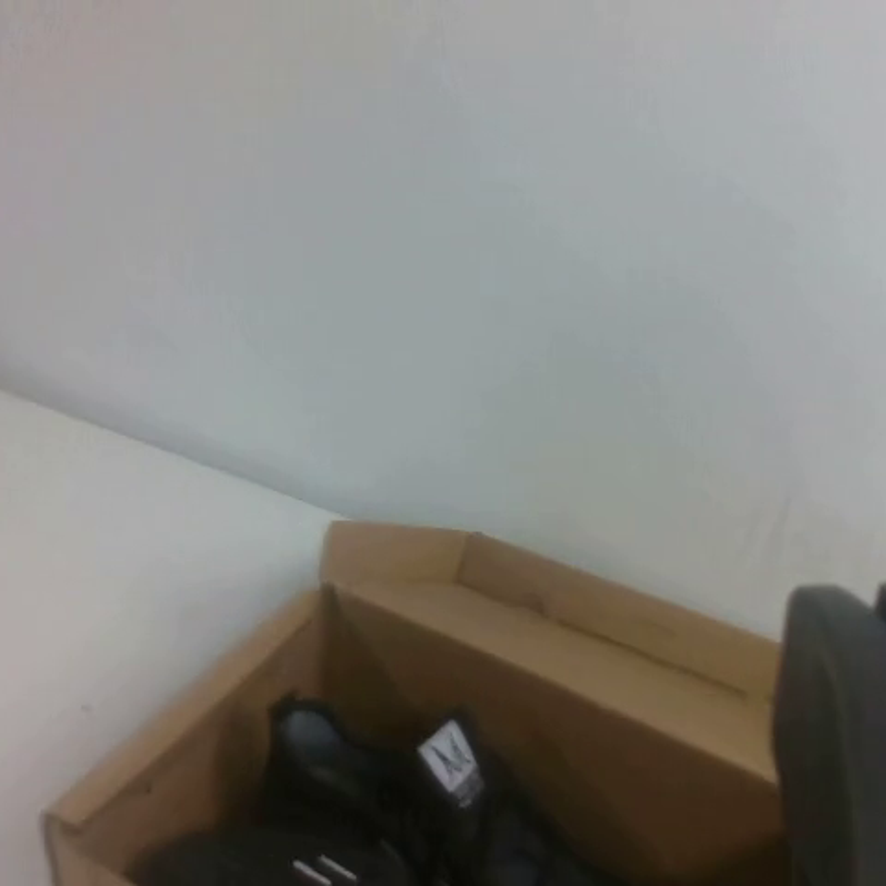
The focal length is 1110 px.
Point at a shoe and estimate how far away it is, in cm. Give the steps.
Pixel: (235, 857)
Opposite edges: (146, 856), (397, 856)
Size in the image = 397 - 146 = 251 px
Physical size ≈ 12.5 cm
Distance from the camera = focal length · physical size / size in the image = 1110 · 12.5 / 251 = 55.3 cm
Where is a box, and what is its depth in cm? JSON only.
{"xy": [624, 702], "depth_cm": 59.9}
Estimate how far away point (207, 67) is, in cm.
78.7
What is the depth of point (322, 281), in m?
0.830
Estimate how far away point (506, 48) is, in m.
0.665
